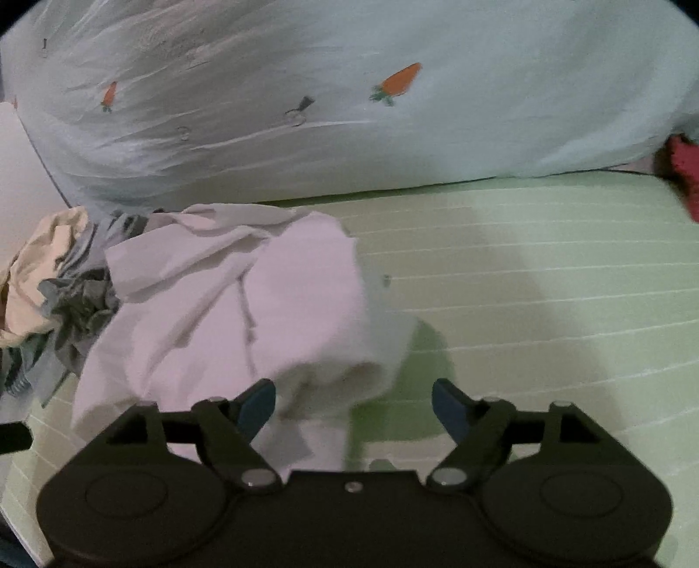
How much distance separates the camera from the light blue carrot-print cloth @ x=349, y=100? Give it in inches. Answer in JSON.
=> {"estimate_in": 14.0}
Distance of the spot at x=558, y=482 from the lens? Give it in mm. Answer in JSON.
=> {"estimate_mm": 47}
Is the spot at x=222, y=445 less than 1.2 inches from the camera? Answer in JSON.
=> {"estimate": false}
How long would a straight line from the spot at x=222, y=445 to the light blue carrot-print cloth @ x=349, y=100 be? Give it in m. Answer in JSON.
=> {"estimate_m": 0.411}
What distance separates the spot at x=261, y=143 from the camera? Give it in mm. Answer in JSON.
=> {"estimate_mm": 419}
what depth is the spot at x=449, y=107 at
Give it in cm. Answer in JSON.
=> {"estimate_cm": 35.6}
